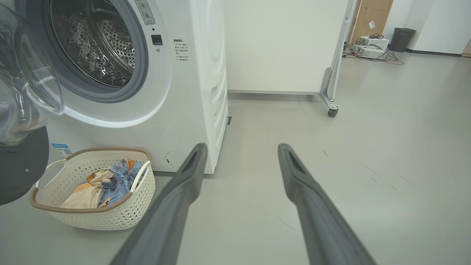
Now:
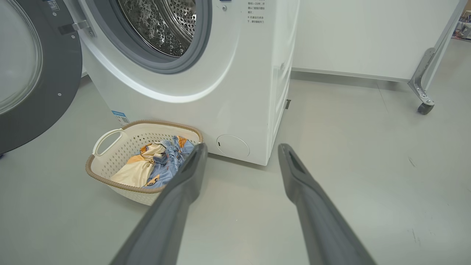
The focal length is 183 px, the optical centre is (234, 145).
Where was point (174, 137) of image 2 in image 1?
[122, 161]
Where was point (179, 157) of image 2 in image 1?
[129, 179]
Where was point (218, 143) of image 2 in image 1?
[167, 160]
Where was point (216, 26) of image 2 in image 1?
[151, 62]
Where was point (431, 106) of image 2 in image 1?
[336, 110]
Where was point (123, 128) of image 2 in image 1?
[66, 158]
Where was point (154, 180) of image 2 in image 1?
[105, 203]
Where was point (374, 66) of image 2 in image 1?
[292, 84]
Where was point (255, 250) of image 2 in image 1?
[211, 247]
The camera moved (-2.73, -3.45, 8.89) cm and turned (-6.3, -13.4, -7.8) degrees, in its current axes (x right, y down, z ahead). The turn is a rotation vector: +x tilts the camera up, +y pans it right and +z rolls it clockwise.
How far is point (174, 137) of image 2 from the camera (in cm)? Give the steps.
Match in image 1: (122, 161)
Lens distortion: small
Without the rotation = (122, 161) rotated by (6.3, 13.4, 7.8) degrees = (174, 129)
Shift in y = 129 - 137 = -8 px, too small to triangulate
Depth ~ 57.7 cm
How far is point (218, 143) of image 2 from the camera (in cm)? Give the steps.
Match in image 1: (167, 160)
Lens distortion: small
Without the rotation = (167, 160) rotated by (6.3, 13.4, 7.8) degrees = (212, 134)
Shift in y = 134 - 143 = -9 px, too small to triangulate
Depth ~ 57.0 cm
